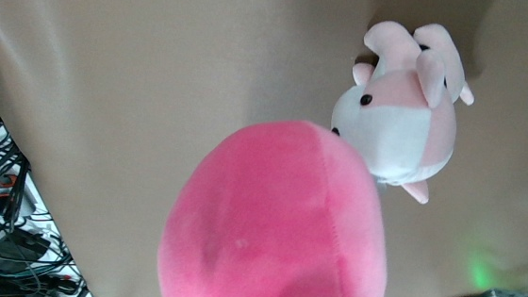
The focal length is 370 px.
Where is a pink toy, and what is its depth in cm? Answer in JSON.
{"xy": [273, 252], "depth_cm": 15.9}
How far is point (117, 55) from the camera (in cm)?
44.0
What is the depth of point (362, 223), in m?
0.172
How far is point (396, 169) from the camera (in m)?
0.317
